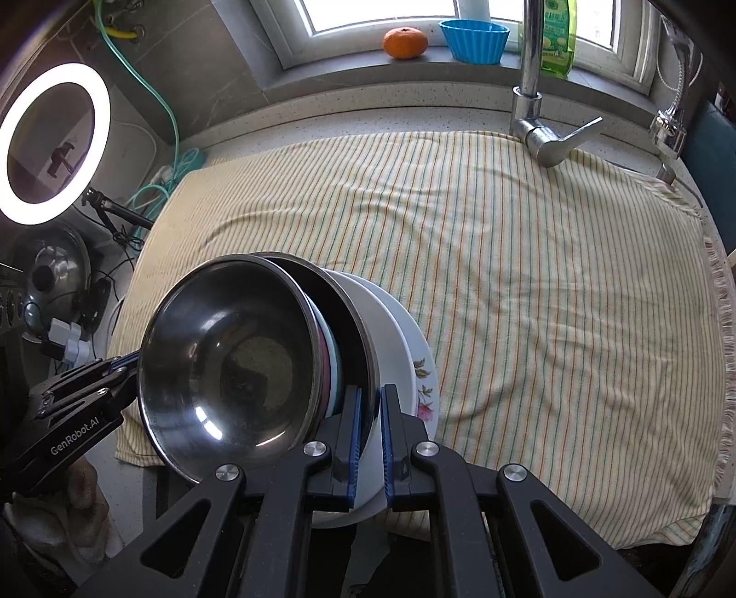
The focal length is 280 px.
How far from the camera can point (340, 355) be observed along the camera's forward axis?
12.7 centimetres

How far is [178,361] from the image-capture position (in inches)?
5.17

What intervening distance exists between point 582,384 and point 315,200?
31.3 cm

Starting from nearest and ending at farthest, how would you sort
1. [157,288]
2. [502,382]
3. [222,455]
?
1. [222,455]
2. [502,382]
3. [157,288]

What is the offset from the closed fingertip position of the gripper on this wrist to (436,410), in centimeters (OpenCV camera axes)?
(4.1, 2.2, 4.3)

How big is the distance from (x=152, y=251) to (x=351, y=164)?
345mm

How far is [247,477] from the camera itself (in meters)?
0.067

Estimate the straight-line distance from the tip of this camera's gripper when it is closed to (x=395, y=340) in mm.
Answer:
46

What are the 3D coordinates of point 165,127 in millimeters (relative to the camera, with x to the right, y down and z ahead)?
(-506, -476, 445)

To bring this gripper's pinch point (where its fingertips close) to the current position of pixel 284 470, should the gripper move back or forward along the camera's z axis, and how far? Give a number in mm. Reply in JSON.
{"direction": "back", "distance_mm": 63}

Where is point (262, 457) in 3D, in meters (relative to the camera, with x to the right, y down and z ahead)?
(-0.055, 0.070, 0.126)

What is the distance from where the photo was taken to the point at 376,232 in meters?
0.255

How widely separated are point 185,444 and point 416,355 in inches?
5.94

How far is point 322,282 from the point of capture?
13.3 cm

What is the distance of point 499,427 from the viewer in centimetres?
18.2

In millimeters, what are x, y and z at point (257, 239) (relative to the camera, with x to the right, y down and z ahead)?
(-125, -90, 293)

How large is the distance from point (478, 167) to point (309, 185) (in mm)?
193

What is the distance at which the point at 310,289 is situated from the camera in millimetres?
137

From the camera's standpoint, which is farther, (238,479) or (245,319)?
(245,319)

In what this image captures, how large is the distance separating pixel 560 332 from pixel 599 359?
0.045 metres

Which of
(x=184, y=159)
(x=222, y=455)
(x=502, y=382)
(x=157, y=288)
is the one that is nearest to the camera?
(x=222, y=455)

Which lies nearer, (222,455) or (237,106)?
(222,455)

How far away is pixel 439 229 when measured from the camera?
243 mm

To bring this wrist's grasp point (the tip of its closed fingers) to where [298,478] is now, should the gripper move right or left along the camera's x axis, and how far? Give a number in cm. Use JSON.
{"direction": "left", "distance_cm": 2.0}

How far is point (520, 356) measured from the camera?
19.4cm

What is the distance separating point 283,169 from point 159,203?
0.347 m

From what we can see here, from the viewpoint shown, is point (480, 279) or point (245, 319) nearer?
point (245, 319)
